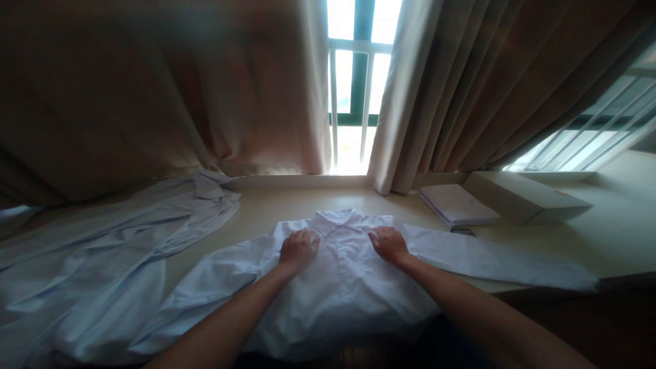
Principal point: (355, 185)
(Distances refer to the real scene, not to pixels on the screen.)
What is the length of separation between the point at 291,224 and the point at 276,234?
0.065 metres

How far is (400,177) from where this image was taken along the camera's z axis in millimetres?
709

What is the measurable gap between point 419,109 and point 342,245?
62.6 cm

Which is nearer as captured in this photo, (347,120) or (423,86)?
(423,86)

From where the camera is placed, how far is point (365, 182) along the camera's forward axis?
79.2 cm

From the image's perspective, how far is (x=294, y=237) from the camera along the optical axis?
44.2 centimetres

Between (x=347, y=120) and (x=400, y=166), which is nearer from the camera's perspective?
(x=400, y=166)

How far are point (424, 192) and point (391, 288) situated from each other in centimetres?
53.8

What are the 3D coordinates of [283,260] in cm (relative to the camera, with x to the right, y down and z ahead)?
(-17.5, 24.2, 39.3)

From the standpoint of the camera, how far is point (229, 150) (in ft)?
2.231

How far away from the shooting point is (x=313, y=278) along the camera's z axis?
0.405 metres

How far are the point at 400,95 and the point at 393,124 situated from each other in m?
0.111

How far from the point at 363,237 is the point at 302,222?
8.98 inches

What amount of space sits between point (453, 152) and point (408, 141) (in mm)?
342

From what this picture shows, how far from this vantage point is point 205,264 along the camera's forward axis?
438 millimetres

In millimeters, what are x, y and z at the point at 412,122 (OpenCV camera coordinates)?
(196, -287, 555)

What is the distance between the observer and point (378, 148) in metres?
0.673

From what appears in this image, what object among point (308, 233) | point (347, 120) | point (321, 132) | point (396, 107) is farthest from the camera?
point (347, 120)

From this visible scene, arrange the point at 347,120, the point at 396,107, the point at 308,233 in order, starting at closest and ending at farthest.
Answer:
the point at 308,233, the point at 396,107, the point at 347,120

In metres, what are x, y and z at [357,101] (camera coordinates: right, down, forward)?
(0.011, -0.460, 0.670)

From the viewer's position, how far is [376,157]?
0.698m

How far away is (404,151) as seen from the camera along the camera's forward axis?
0.628m
